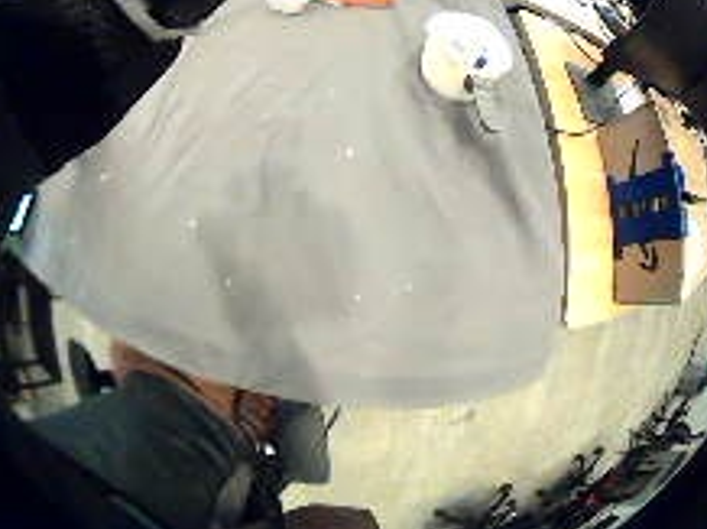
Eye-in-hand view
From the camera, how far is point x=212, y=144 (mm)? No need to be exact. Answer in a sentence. From the viewpoint of this photo, point x=212, y=144 is 267 mm away.
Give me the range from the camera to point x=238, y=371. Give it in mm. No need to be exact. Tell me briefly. The picture puts point x=238, y=371 at a depth of 279 mm.
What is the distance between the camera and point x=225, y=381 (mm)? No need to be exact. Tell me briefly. From the lens, point x=225, y=381 is about 277 mm away.
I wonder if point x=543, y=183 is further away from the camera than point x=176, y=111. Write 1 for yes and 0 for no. 1
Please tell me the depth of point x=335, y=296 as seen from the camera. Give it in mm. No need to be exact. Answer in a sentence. Seen from the camera, point x=335, y=296 lies at a depth of 290 mm.
